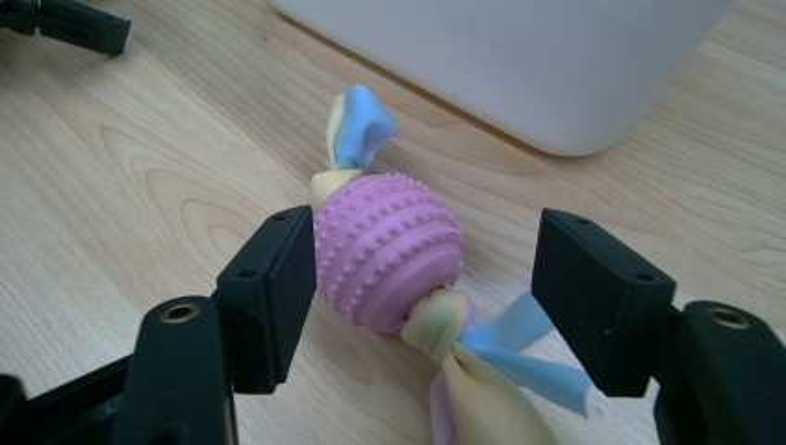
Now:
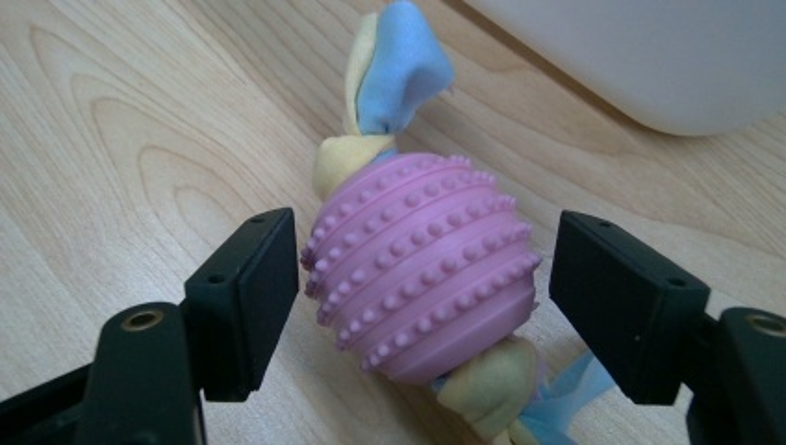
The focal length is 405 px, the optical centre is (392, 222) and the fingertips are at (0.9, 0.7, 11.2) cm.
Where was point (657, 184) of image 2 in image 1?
[563, 193]
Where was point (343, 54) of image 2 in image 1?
[324, 123]
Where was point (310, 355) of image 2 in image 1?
[312, 332]
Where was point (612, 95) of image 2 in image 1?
[519, 133]
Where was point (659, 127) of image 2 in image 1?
[557, 151]
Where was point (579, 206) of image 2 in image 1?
[508, 213]
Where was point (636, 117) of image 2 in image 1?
[540, 147]
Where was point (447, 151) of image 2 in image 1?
[400, 173]
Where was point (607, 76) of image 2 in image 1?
[512, 121]
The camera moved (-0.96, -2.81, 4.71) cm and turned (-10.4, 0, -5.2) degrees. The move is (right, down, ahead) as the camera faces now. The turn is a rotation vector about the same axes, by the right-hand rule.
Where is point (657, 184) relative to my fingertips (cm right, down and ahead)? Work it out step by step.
Same point in image 1: (563, 193)
Lens distortion: small
Without the rotation = (563, 193) rotated by (10.4, 0, 5.2) degrees = (573, 134)
Disparity in x = 573 - 657 = -84 px
Pixels from centre = 573 - 392 = 181 px
Depth = (focal length × move right - pixels from centre × move ahead) / disparity = (405 × (-0.96) - 181 × 4.71) / (-84) = (-388.8 - 852.51) / (-84) = -1241.31 / (-84) = 14.8 cm
Right of the camera = (x - centre x) × depth / focal length = (657 - 392) × 14.8 / 405 = 9.7 cm
Down from the camera = (y - centre y) × depth / focal length = (184 - 222) × 14.8 / 405 = -1.4 cm
Offset = (right, down, depth) - fingertips = (9.7, -1.4, 14.8) - (0.9, 0.7, 11.2) = (8.8, -2.1, 3.6) cm
Between the fingers? no
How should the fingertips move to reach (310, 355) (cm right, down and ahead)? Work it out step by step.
Same point in image 1: (312, 332)
Lens distortion: small
Without the rotation = (312, 332) rotated by (10.4, 0, 5.2) degrees = (308, 249)
Disparity in y = 249 - 355 = -106 px
Pixels from centre = 249 - 222 = 27 px
Depth = (focal length × move down - pixels from centre × move ahead) / disparity = (405 × (-2.81) - 27 × 4.71) / (-106) = (-1138.05 - 127.17) / (-106) = -1265.22 / (-106) = 11.9 cm
Right of the camera = (x - centre x) × depth / focal length = (310 - 392) × 11.9 / 405 = -2.4 cm
Down from the camera = (y - centre y) × depth / focal length = (355 - 222) × 11.9 / 405 = 3.9 cm
Offset = (right, down, depth) - fingertips = (-2.4, 3.9, 11.9) - (0.9, 0.7, 11.2) = (-3.3, 3.2, 0.7) cm
Between the fingers? no
